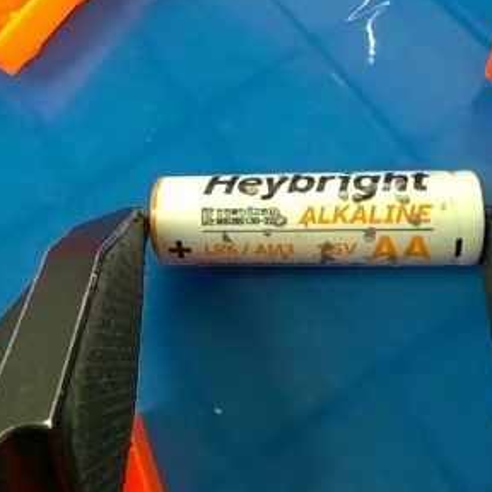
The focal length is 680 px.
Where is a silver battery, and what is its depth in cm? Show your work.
Location: (315, 222)
Edge pixels: (151, 218), (484, 218)
Size in pixels = 484 - 151 = 333 px
Real size ≈ 4.8 cm
Depth = focal length × real size / size in pixels = 680 × 4.8 / 333 = 9.8 cm
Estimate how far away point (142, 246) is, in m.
0.097
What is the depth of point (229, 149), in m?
0.124
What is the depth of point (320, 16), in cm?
13.4
